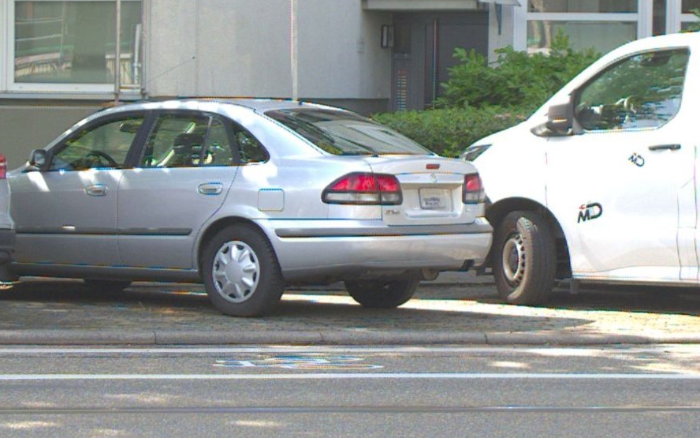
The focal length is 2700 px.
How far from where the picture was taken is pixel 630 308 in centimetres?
1915

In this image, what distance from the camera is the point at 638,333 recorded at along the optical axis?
17.0 meters

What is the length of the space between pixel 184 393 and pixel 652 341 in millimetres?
4458

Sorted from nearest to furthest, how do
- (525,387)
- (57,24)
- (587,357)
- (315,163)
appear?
(525,387), (587,357), (315,163), (57,24)

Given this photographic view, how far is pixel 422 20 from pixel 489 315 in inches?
591

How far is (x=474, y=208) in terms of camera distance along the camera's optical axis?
1773cm

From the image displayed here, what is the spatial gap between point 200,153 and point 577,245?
2.79 m

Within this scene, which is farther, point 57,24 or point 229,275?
point 57,24

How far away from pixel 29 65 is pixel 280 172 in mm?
9205

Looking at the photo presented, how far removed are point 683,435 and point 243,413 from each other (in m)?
1.96

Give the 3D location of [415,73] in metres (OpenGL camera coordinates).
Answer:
(0.80, 1.76, -33.11)

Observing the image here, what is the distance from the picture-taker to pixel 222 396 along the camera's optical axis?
12822mm

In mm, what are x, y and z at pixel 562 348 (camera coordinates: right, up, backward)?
(1276, -771, -16359)

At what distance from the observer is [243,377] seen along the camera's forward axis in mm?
13960

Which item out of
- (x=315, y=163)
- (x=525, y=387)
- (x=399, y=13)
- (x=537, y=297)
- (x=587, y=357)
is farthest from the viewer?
(x=399, y=13)

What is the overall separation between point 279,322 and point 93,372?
11.6 feet

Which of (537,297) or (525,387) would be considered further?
(537,297)

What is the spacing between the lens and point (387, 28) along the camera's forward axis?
105 ft

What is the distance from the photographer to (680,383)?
1396cm

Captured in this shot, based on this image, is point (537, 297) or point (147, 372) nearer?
point (147, 372)

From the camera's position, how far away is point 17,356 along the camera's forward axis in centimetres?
1499

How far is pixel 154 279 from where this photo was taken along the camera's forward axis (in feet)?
60.3

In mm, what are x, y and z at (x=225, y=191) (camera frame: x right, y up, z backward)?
(-818, 183, -17766)
